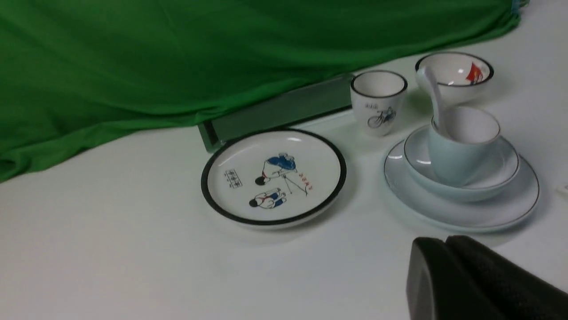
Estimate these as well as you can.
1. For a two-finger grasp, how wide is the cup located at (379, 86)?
It measures about 69 mm.
